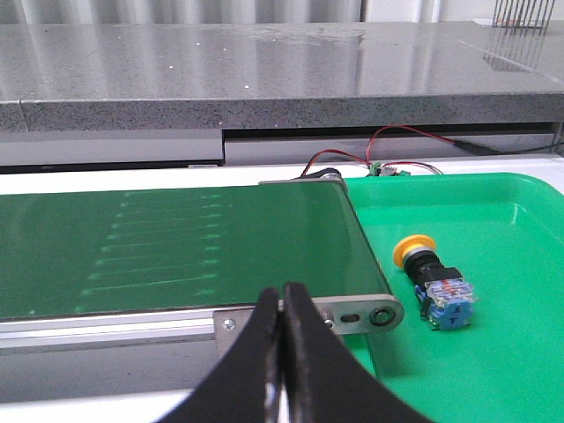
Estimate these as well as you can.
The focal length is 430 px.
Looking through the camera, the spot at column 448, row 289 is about 12.8 in away.
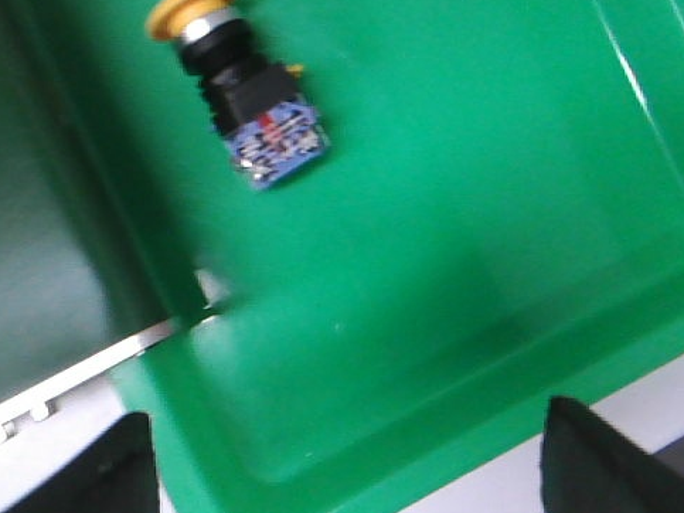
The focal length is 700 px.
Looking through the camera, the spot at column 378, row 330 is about 11.2 in away.
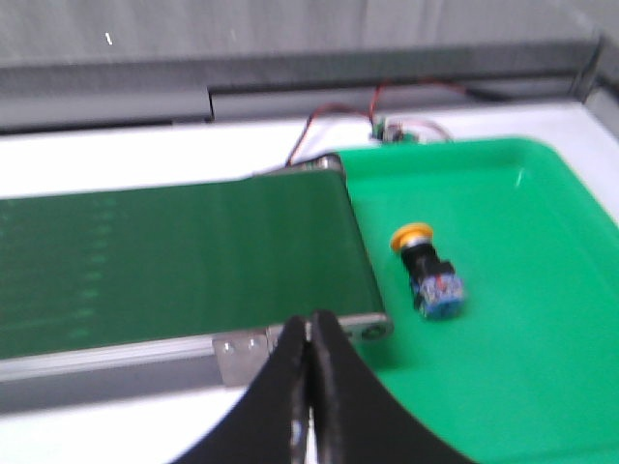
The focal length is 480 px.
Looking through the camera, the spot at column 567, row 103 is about 23.7 in away.
